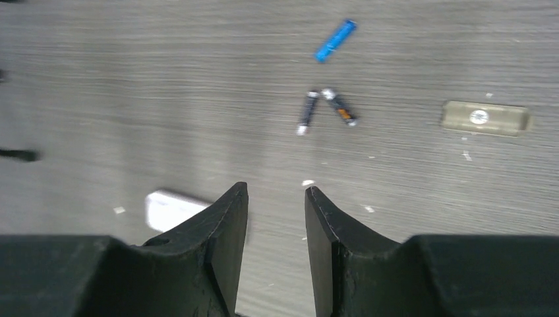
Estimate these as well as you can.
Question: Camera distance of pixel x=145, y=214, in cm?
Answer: 38.2

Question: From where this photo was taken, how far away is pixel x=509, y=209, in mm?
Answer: 236

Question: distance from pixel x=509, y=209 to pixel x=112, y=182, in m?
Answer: 0.453

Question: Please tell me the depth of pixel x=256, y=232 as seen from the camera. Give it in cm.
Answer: 32.7

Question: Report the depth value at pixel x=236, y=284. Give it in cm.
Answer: 11.2

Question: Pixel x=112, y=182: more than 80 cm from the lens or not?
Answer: nope

